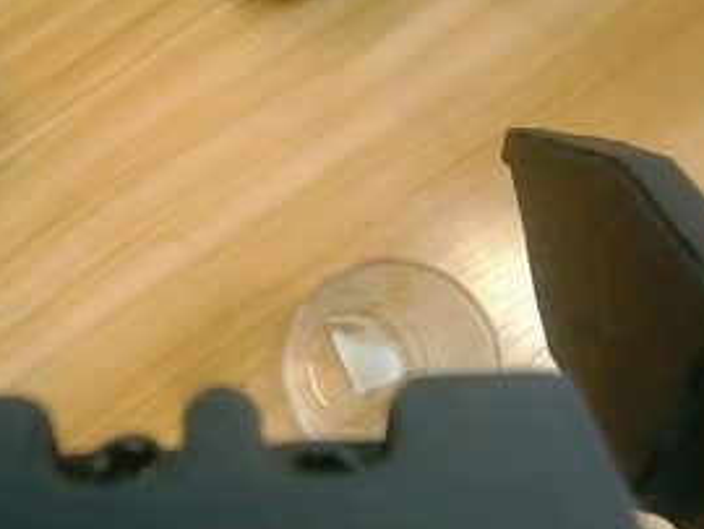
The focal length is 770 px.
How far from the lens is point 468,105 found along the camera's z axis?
369mm

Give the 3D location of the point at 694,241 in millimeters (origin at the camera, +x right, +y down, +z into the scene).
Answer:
(35, -3, 89)

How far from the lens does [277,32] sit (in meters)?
0.36

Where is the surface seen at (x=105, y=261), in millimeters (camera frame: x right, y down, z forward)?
(-110, -1, 335)

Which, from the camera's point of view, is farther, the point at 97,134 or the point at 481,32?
the point at 481,32

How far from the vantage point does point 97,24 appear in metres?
0.35

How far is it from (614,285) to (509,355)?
0.863 feet

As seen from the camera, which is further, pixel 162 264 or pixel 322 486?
pixel 162 264

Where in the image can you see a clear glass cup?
[387, 340]

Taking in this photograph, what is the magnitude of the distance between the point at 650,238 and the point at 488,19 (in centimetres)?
30.6

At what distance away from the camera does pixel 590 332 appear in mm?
105

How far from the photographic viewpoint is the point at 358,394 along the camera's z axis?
34.4 centimetres

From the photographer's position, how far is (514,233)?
36.4 centimetres

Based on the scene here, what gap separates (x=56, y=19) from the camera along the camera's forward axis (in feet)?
1.14

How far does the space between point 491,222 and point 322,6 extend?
12.8 centimetres

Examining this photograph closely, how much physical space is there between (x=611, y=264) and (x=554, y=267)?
14 mm

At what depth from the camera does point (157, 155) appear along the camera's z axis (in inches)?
13.57
